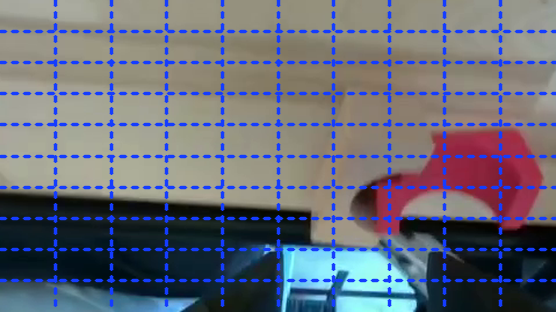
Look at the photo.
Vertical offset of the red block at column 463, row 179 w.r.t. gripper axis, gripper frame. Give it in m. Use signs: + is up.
0.013
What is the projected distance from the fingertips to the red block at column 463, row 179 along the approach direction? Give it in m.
0.047
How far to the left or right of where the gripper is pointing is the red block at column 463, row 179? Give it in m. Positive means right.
0.044
